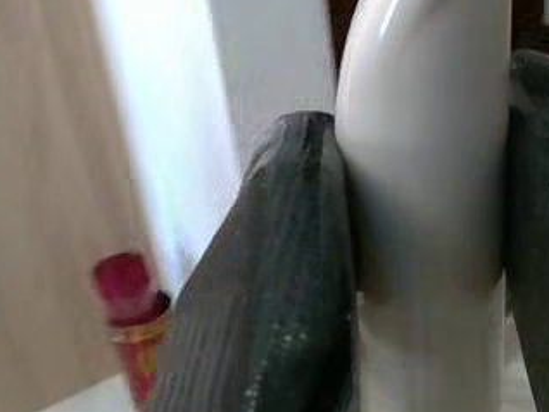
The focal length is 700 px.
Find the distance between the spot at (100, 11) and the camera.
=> Somewhere near 102.1 cm.
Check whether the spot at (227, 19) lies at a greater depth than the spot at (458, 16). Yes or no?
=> yes
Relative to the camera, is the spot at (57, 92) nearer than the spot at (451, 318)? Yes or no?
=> no
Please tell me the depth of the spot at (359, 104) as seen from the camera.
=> 7.5 cm or so.
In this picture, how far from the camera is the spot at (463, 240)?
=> I'd estimate 8.1 cm.
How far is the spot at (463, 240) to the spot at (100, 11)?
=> It's about 102.0 cm.
